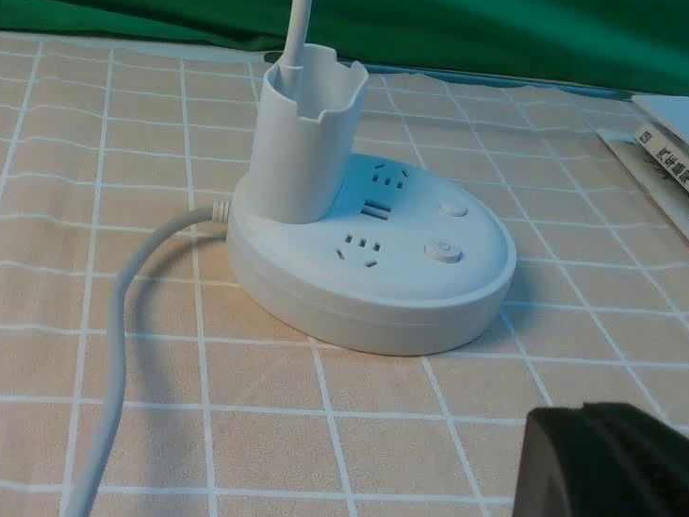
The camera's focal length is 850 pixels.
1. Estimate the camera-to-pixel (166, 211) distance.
41.4 centimetres
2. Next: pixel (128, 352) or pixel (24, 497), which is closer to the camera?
pixel (24, 497)
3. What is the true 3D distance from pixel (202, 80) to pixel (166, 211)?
16.2 centimetres
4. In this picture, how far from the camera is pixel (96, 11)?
56.3 centimetres
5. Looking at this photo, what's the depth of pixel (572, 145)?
57.6 centimetres
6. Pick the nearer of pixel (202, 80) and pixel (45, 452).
pixel (45, 452)
